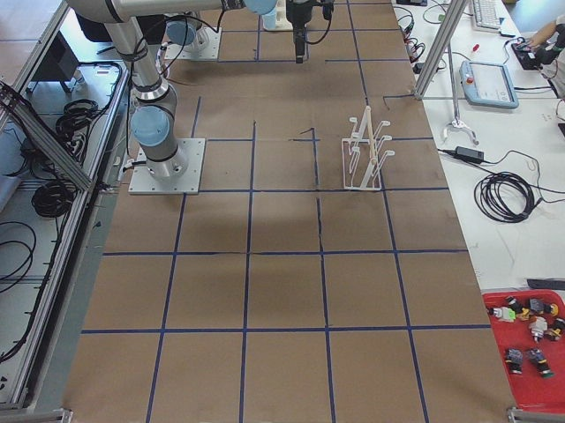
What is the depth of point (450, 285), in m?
1.002
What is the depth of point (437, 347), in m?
0.914
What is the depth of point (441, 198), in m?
1.155
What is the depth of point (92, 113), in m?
2.274
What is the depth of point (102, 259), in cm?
105.9
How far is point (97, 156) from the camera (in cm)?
210.4
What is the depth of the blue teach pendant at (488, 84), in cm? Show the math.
Opposite edges: (461, 81), (514, 86)
Actual size ≈ 23.9 cm
Apparent size = √((514 − 461)² + (86 − 81)²) = 53 px
Focal length ≈ 330 px
Distance from the camera = focal length × actual size / apparent size = 330 × 23.9 / 53 = 148.8 cm
